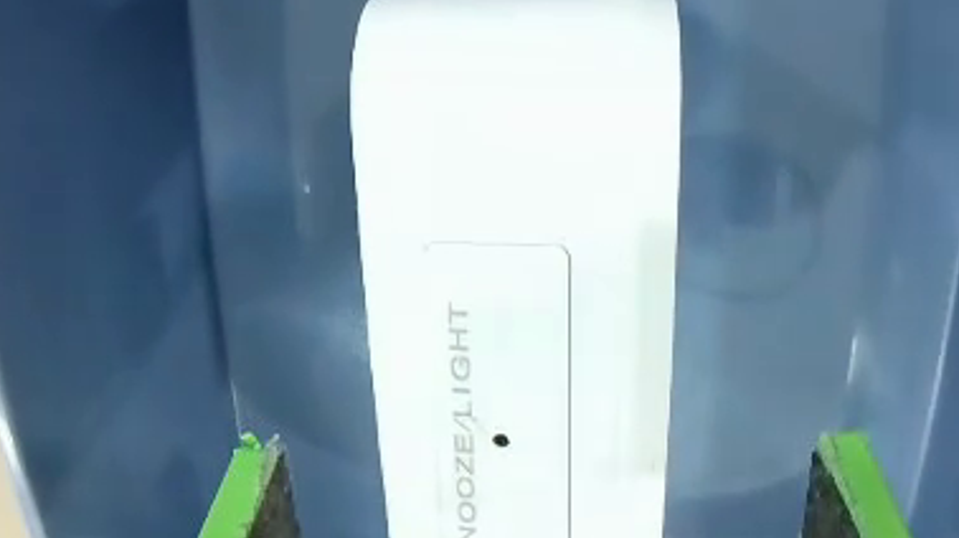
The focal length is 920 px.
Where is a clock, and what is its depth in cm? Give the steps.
Location: (518, 321)
Endpoints: (369, 336), (671, 336)
Size in pixels = 671 − 369 = 302 px
Real size ≈ 4.5 cm
Depth = focal length × real size / size in pixels = 920 × 4.5 / 302 = 13.7 cm
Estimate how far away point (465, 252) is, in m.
0.13
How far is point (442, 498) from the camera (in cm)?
14.2
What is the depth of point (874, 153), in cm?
19.9
